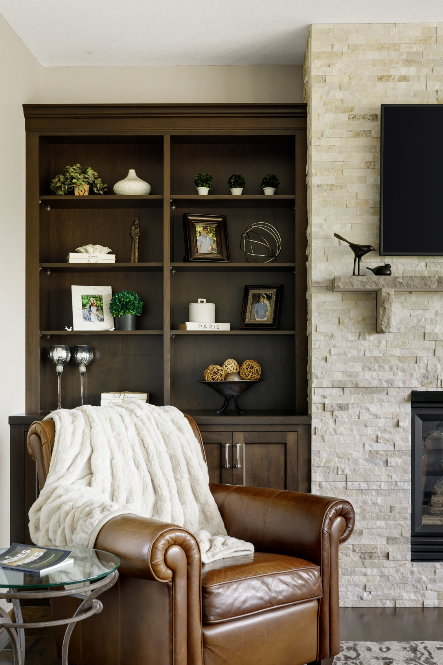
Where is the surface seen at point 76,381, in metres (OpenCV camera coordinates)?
(-0.82, 0.28, 3.90)

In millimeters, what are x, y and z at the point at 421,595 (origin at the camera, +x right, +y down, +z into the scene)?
(974, 1279, 3180)

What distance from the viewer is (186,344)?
12.8ft

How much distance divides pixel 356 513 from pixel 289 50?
2.46m

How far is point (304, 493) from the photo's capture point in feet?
8.72

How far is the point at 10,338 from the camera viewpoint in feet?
11.4

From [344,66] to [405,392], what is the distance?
5.33 feet

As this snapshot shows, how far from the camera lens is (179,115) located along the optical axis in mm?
3653

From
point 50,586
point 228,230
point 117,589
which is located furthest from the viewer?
point 228,230

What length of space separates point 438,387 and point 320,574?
50.2 inches

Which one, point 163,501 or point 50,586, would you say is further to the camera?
point 163,501

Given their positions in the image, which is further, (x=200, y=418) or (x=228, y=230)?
(x=228, y=230)

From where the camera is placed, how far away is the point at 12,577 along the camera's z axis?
1.86 m

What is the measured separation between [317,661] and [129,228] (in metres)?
2.55

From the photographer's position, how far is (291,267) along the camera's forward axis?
12.0ft

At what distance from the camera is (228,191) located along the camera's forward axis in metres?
3.95

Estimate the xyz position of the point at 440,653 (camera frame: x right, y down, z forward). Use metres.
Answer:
(0.86, 1.27, 2.56)

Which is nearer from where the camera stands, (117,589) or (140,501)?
(117,589)

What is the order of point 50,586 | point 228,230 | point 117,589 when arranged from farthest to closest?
point 228,230, point 117,589, point 50,586

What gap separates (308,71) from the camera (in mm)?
3507

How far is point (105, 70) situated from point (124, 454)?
7.86 ft

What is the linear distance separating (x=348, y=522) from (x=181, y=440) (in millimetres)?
768

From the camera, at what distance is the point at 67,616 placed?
2.37 metres
